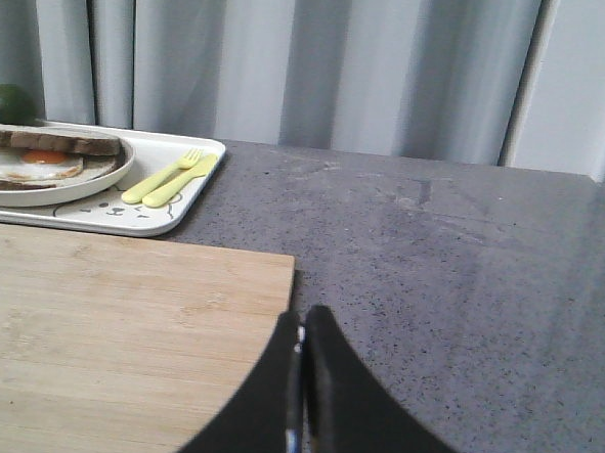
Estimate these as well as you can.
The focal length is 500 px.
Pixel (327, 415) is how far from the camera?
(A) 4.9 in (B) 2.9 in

B

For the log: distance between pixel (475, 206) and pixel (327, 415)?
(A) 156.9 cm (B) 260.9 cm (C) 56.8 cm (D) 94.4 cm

C

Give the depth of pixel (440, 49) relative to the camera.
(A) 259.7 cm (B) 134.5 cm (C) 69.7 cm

C

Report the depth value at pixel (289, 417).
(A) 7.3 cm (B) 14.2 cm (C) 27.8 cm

A

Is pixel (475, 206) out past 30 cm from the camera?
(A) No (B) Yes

B

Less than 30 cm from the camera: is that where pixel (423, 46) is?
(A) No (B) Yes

A

